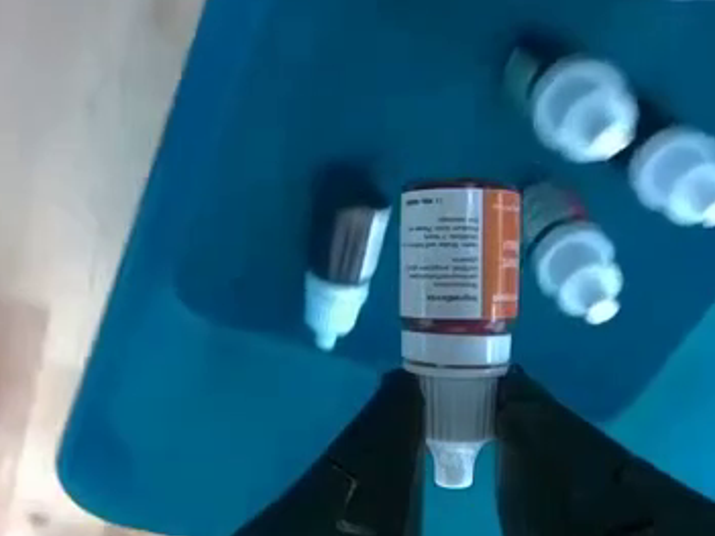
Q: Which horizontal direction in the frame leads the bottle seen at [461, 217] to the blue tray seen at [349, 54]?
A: left
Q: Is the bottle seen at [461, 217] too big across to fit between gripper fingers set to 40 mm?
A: no
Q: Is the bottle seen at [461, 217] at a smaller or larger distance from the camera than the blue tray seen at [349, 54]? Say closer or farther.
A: closer
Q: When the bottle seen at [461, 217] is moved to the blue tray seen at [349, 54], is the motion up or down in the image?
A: up
